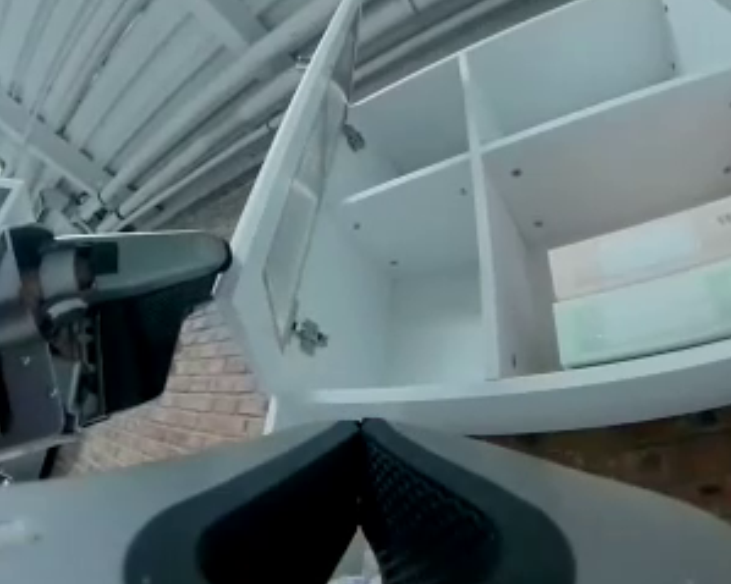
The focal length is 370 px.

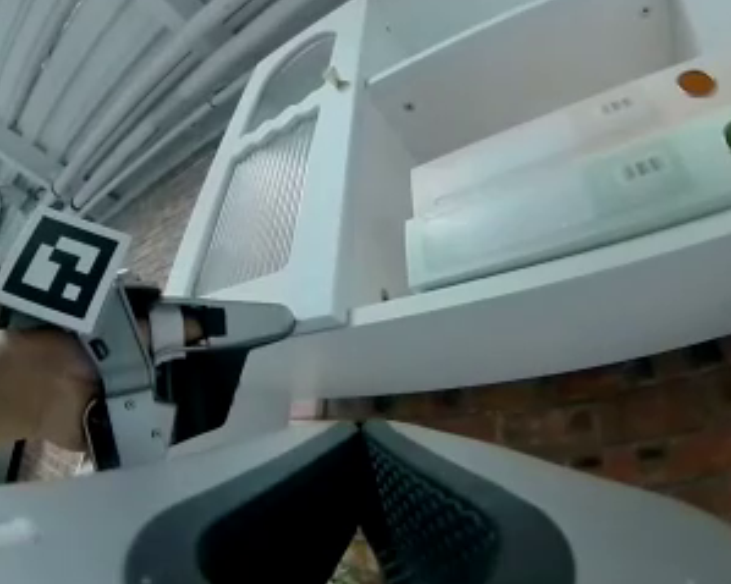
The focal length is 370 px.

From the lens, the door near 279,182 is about 0.43m away.
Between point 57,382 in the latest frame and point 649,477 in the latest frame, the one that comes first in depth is point 57,382 in the latest frame.
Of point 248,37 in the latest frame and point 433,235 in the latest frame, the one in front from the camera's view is point 433,235 in the latest frame.
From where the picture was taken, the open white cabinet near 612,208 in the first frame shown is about 0.51m away.
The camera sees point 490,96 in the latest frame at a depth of 0.42m.
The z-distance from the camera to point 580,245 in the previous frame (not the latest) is 0.33m.
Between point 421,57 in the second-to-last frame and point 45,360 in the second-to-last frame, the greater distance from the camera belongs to point 421,57 in the second-to-last frame.
